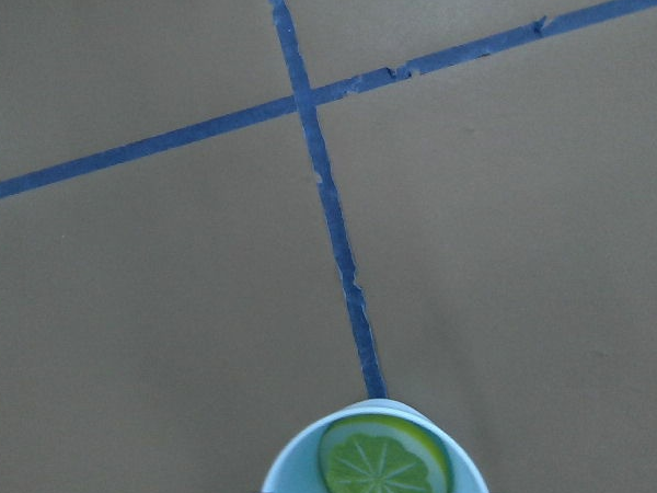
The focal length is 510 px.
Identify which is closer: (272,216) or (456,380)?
(456,380)

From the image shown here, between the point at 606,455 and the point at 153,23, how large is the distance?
1.080ft

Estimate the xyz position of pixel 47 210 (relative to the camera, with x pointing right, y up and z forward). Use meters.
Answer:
(-0.159, 0.020, 0.289)

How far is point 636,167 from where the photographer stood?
24.8cm

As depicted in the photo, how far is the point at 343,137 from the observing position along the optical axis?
0.270 m

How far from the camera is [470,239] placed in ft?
0.834

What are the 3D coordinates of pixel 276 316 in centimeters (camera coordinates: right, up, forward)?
(-2.7, -3.6, 26.3)

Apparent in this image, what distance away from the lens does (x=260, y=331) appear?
0.263 meters

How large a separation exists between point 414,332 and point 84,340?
0.578ft

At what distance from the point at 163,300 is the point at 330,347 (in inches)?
3.66

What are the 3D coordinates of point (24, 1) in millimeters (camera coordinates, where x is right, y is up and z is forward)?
(-186, 150, 310)

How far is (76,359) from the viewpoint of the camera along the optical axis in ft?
0.901

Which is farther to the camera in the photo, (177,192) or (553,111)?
(177,192)

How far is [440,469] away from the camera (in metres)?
0.224

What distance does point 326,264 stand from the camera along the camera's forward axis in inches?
10.34

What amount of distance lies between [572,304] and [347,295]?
0.358ft

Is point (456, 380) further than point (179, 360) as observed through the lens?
No

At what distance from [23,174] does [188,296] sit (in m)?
0.125

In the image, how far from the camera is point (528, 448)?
0.238 m

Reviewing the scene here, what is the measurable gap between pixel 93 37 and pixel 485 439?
30.9cm

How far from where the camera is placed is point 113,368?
0.271 meters
